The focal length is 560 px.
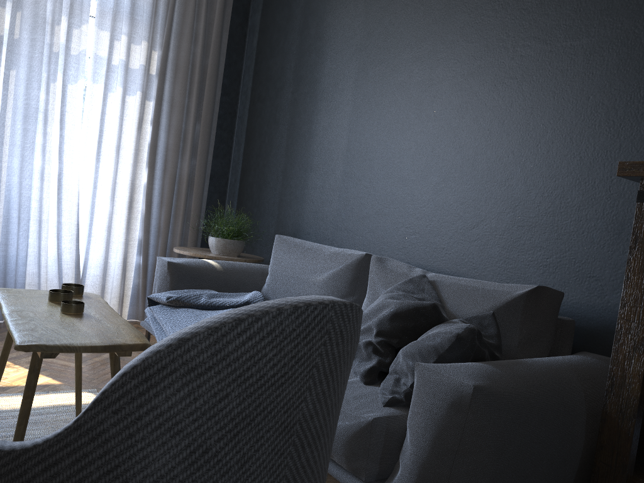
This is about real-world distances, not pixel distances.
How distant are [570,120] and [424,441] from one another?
139 centimetres

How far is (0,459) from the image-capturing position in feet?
2.22

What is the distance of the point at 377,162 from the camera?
3014 mm

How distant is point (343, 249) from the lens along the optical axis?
9.13 ft

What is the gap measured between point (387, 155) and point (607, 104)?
1176 mm

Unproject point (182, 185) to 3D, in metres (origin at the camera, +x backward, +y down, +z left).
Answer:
(-4.13, -0.48, 1.03)

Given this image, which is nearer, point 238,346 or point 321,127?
point 238,346

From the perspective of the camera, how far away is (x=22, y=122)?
11.6 feet

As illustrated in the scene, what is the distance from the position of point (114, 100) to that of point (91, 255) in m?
1.07

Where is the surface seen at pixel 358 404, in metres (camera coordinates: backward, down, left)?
(-1.62, 0.45, -0.11)

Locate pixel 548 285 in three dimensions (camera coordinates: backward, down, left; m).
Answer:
(-2.11, 0.13, -0.86)

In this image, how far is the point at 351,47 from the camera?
3294 mm

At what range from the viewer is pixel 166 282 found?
300 centimetres

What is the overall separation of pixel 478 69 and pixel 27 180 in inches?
110

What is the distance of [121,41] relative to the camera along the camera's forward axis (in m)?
3.82

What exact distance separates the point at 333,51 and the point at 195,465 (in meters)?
3.15

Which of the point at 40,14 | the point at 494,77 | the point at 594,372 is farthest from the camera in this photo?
the point at 40,14

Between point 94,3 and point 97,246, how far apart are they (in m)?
1.76

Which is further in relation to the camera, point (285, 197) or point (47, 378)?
point (285, 197)

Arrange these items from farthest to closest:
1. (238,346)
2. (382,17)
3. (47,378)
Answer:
(382,17), (47,378), (238,346)

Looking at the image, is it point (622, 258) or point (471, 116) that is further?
point (471, 116)

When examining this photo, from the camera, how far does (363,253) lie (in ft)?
8.47

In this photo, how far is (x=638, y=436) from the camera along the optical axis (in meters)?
1.43
